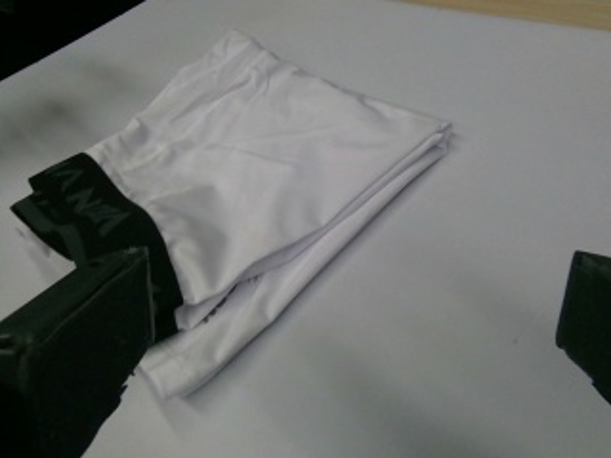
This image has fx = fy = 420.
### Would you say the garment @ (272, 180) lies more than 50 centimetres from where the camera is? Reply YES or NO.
NO.

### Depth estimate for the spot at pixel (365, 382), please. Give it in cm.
About 16.6 centimetres.

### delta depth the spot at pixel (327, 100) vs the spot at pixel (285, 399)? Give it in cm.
About 13.1 centimetres.

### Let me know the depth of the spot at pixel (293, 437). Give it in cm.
About 15.9 centimetres.

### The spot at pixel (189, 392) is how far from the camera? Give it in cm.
About 18.3 centimetres.

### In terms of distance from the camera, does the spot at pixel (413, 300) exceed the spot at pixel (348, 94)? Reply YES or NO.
NO.

